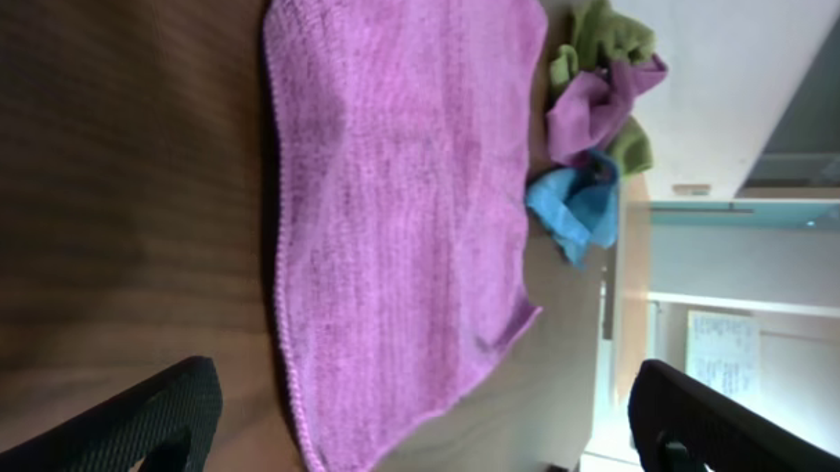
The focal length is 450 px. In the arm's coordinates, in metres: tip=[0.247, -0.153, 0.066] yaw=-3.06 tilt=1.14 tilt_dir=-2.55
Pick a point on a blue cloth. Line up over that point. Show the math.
Blue cloth: pixel (570, 222)
Going straight down, the gripper lands at: (183, 336)
Gap right in the image ≈ 0.376 m
Gap up in the image ≈ 0.036 m
Image right, in the arm's axes = (cos(yaw), sin(yaw)) = (cos(-3.06), sin(-3.06)) = (-0.997, -0.082)
Image up, in the arm's axes = (-sin(yaw), cos(yaw)) = (0.082, -0.997)
Move = gap right × image right + gap up × image up = 0.376 × (-0.997, -0.082) + 0.036 × (0.082, -0.997) = (-0.372, -0.067) m
New position = tip + move = (0.247, -0.153) + (-0.372, -0.067) = (-0.125, -0.220) m
Length of the move = √((-0.372)² + (-0.067)²) = 0.378 m
Lined up to begin with (within 0.02 m)? 0.378 ≥ 0.02, so no
